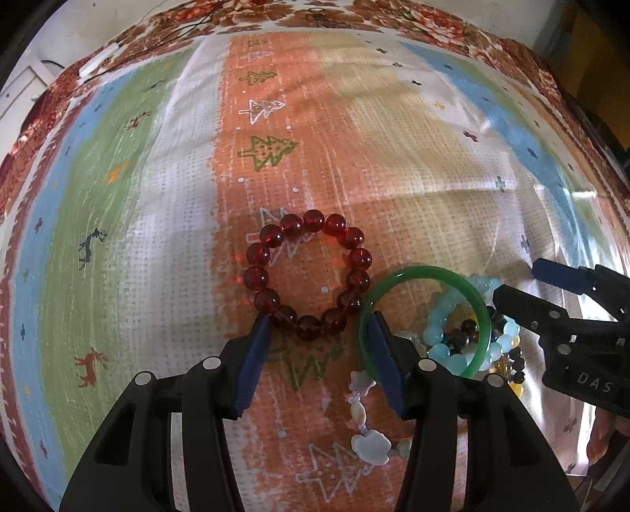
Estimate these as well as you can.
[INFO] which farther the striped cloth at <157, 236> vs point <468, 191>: Point <468, 191>.
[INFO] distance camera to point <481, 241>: 0.141 m.
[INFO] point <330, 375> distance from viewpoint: 0.109 m.
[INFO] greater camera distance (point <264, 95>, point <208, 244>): Point <264, 95>.
